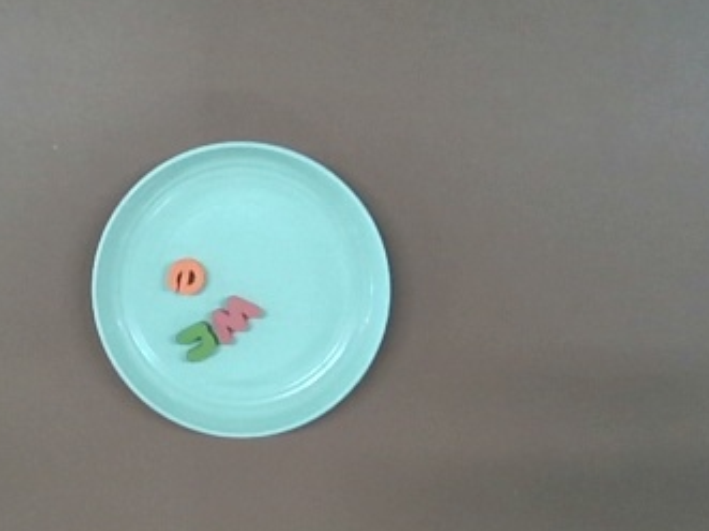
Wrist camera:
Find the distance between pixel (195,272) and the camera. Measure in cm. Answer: Roughly 55.9 cm
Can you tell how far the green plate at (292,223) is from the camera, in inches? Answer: Roughly 22.1 in
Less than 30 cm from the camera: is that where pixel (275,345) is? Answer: No
